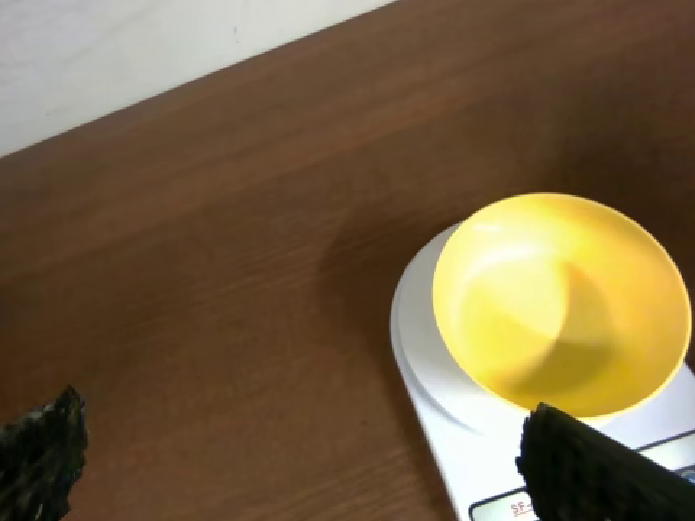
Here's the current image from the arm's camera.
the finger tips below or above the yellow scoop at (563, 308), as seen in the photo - below
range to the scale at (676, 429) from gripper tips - 26.2 cm
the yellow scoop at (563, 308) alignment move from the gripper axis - right 14.8 cm, then down 7.3 cm
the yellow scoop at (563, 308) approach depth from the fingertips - 16.3 cm
